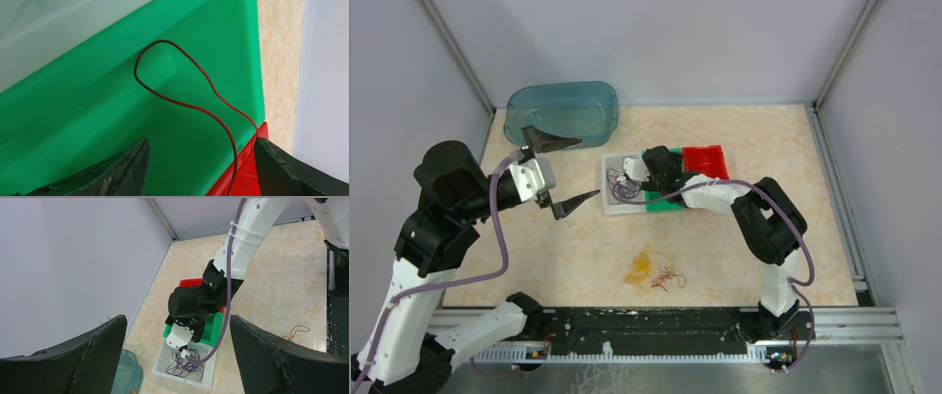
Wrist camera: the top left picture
Tell me the sideways distance I'd have to cover to line up with the green bin at 78,109. 7.9 cm to the left
Given the gripper's current pointing direction, how far ahead of the fingertips is the green bin at 78,109? 2.0 cm
